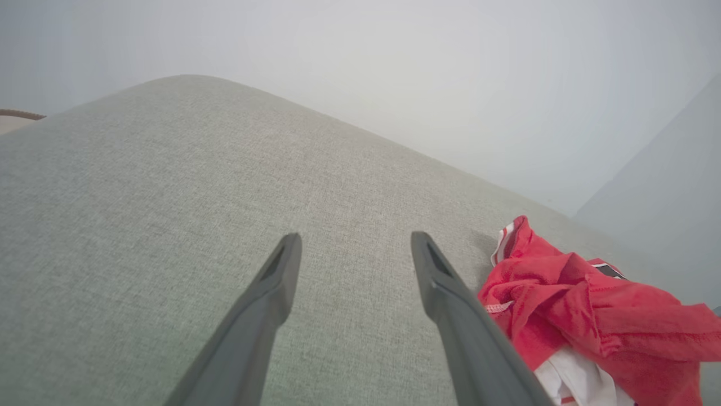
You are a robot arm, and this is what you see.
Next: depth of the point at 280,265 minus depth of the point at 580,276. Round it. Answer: -0.14 m.
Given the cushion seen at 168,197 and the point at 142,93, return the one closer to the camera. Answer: The cushion seen at 168,197.
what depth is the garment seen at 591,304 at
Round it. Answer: 0.19 m.
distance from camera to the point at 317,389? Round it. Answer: 0.16 m.
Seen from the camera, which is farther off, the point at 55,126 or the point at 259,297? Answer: The point at 55,126.
